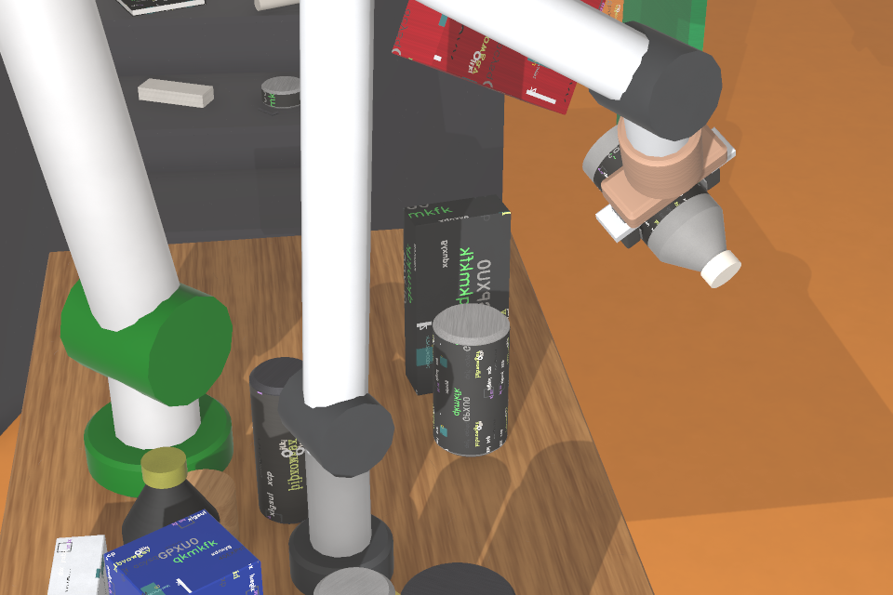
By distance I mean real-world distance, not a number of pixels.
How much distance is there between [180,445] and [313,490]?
0.19 meters

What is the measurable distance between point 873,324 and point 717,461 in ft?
1.95

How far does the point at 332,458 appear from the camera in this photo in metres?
1.08

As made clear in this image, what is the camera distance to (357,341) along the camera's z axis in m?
1.06

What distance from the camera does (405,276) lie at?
1378 mm

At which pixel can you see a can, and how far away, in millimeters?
[276,445], 1197 millimeters

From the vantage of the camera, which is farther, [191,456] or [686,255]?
[191,456]

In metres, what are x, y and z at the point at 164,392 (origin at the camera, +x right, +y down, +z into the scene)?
(-0.228, 0.077, 1.218)

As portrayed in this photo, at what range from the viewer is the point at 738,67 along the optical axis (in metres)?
4.20

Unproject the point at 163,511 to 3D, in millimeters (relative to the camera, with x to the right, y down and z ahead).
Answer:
(-190, 144, 1011)

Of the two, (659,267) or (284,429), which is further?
(659,267)

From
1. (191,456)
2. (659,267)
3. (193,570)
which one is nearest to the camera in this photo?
(193,570)

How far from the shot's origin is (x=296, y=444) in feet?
3.93

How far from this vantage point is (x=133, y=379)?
1215 mm

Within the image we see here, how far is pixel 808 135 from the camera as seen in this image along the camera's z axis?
3.80 metres

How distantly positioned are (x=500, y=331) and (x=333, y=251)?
28.4 cm

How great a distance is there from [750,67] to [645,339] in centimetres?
152.0

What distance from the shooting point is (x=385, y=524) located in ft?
3.90
